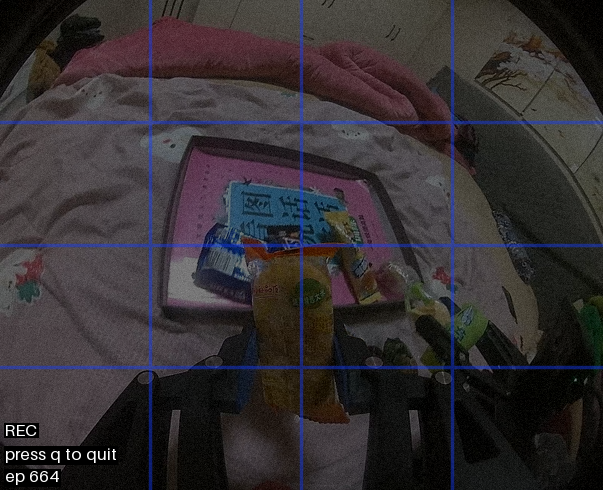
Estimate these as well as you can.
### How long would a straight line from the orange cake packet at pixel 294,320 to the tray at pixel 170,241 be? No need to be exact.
Around 16cm, point to point.

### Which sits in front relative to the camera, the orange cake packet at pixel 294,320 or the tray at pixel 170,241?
It's the orange cake packet.

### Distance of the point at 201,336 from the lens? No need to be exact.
That's 17cm.

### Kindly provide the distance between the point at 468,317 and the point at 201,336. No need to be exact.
approx 23cm

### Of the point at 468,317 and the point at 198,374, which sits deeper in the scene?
The farther one is the point at 468,317.

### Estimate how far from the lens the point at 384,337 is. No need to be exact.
Depth: 25cm.

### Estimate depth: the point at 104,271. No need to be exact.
The camera is 16cm from the point at 104,271.

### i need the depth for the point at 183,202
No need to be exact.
That's 23cm.

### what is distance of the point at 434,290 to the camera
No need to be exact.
The depth is 33cm.

